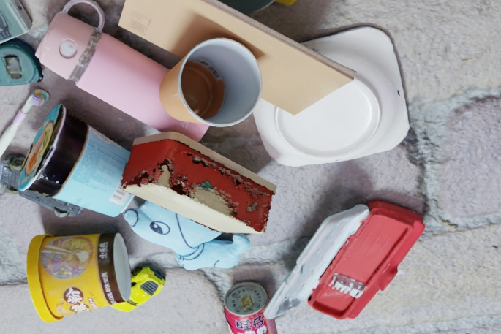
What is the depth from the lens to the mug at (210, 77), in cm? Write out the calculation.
Opposite edges: (159, 85), (261, 84)
Physical size parallel to the image plane: about 9.8 cm
Size in pixels = sqrt((261 - 159)^2 + (85 - 84)^2) = 102 px
Focal length: about 670 px
Distance from the camera = focal length * physical size / size in pixels = 670 * 9.8 / 102 = 64.4 cm
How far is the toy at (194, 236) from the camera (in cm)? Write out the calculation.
Opposite edges: (123, 217), (240, 257)
Physical size parallel to the image plane: about 15.9 cm
Size in pixels = sqrt((240 - 123)^2 + (257 - 217)^2) = 124 px
Distance from the camera = focal length * physical size / size in pixels = 670 * 15.9 / 124 = 85.9 cm
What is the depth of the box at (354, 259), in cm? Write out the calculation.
Opposite edges: (266, 317), (421, 216)
Physical size parallel to the image plane: about 23.5 cm
Size in pixels = sqrt((421 - 266)^2 + (317 - 216)^2) = 185 px
Distance from the camera = focal length * physical size / size in pixels = 670 * 23.5 / 185 = 85.1 cm
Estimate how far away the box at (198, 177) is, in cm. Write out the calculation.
Opposite edges: (130, 153), (269, 214)
Physical size parallel to the image plane: about 17.1 cm
Size in pixels = sqrt((269 - 130)^2 + (214 - 153)^2) = 152 px
Distance from the camera = focal length * physical size / size in pixels = 670 * 17.1 / 152 = 75.4 cm
